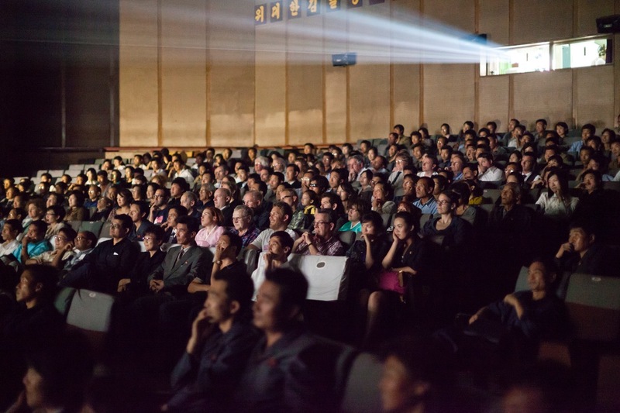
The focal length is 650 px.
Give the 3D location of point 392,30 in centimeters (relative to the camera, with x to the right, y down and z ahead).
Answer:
(113, -242, 892)

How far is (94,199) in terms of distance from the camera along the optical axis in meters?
6.27

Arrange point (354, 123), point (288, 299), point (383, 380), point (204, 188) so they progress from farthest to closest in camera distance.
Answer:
point (354, 123) > point (204, 188) > point (288, 299) > point (383, 380)

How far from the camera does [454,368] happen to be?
5.20 ft

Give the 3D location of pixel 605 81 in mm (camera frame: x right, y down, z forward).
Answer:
(3383, -1428, 7434)

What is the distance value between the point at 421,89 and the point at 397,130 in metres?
1.13

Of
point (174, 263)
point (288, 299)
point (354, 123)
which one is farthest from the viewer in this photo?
point (354, 123)

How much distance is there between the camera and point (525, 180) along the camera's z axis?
4.98m

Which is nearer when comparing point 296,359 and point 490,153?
point 296,359

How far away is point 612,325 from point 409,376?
1184mm

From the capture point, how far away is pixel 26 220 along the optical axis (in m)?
5.48

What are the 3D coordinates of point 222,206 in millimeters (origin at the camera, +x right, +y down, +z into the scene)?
(-638, 0, 4754)

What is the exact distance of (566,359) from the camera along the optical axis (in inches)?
80.0

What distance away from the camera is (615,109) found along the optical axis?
736cm

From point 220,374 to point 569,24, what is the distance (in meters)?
7.10

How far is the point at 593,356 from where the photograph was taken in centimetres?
210

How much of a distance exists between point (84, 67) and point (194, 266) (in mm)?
7918

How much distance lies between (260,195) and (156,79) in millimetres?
6325

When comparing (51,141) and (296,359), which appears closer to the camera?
(296,359)

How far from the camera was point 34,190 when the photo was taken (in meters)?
7.66

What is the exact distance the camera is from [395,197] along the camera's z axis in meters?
4.56

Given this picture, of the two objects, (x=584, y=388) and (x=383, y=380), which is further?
(x=584, y=388)

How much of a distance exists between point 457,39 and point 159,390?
7.37 meters
